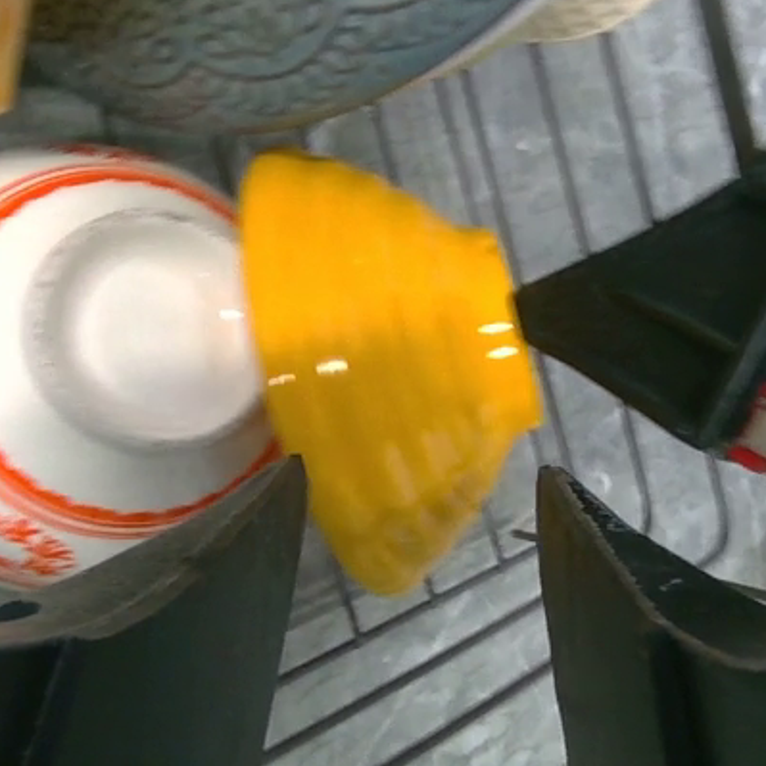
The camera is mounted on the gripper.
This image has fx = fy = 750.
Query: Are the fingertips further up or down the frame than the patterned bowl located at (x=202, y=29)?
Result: down
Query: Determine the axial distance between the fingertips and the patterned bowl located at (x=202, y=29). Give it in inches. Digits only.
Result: 2.7
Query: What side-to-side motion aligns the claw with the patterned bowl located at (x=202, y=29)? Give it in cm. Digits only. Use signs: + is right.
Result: -4.4
